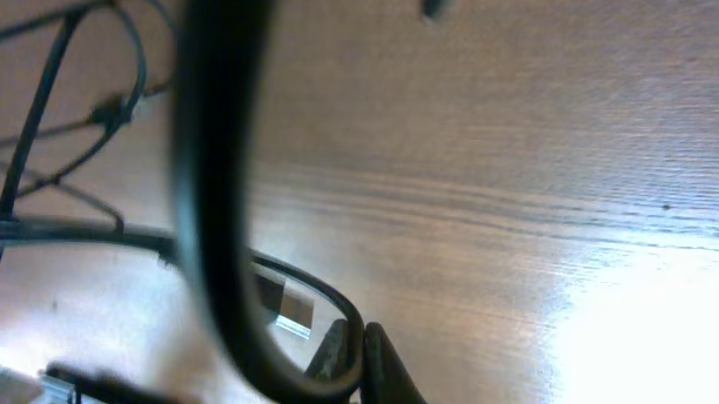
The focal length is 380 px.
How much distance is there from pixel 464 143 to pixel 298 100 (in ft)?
0.39

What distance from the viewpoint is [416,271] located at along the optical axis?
29.1cm

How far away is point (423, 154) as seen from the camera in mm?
252

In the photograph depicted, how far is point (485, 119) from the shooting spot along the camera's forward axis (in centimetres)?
23.0

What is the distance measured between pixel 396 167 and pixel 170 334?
1.172ft

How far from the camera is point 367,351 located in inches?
2.97

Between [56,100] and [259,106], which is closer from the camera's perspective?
[259,106]

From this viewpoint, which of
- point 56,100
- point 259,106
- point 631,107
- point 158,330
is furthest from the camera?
point 158,330

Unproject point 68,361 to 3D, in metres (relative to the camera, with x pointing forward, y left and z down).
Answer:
(0.580, 0.443, 0.243)

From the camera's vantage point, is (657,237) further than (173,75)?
No

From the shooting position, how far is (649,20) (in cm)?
18.5

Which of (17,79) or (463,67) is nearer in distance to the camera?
(463,67)

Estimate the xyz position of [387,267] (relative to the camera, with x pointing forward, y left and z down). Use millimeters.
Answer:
(299, -22, 51)

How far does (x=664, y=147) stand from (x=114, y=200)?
1.494ft

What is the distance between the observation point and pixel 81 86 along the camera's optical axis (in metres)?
0.34

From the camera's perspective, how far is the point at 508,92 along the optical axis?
21.9 cm

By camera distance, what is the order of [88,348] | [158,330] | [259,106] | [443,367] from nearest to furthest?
[259,106], [443,367], [158,330], [88,348]

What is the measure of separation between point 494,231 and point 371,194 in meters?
0.09

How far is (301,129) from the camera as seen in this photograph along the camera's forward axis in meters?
0.28

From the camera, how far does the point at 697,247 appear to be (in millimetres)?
215

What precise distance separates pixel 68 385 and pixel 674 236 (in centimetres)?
75.3

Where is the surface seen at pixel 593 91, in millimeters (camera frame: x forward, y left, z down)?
(204, -127, -60)

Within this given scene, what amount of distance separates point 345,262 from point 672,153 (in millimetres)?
223
